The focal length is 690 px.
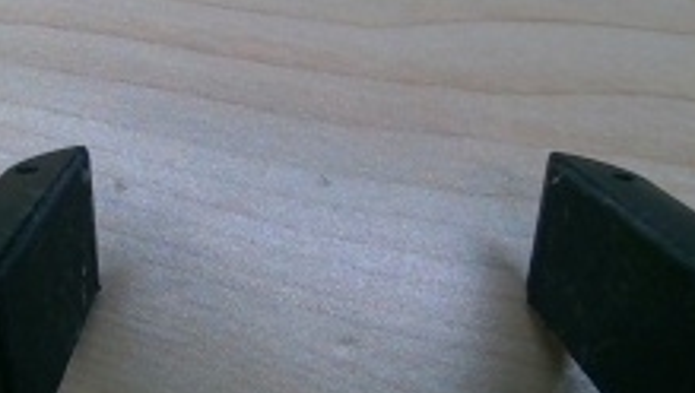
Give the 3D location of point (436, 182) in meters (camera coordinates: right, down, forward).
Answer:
(0.014, -0.002, 0.115)

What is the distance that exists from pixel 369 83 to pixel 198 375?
2.28 inches

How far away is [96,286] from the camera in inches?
3.92

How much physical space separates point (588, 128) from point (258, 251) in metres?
0.06

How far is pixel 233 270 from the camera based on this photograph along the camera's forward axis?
4.09 inches

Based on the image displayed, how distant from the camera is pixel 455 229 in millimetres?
112

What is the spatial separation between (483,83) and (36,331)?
3.40 inches

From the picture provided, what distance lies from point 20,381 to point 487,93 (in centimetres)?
9.0

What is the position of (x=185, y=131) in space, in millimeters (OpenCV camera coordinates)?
(-27, -11, 114)

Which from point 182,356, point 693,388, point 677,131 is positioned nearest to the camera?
point 693,388

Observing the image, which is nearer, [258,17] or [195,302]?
[195,302]

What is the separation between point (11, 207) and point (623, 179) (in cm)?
7.3

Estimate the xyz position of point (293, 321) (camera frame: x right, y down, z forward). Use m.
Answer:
(-0.008, 0.018, 0.102)

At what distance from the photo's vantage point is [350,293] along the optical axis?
105 mm

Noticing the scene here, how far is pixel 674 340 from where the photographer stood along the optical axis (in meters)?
0.07

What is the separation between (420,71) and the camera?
0.410 feet

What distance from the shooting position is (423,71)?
0.12 metres

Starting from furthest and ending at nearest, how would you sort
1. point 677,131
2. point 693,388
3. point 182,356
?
point 677,131 → point 182,356 → point 693,388

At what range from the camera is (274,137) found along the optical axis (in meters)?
0.12

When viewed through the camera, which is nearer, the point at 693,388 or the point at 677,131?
the point at 693,388

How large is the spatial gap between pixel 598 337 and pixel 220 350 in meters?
0.05

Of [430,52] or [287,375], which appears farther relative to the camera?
[430,52]

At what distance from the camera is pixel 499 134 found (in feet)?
0.40
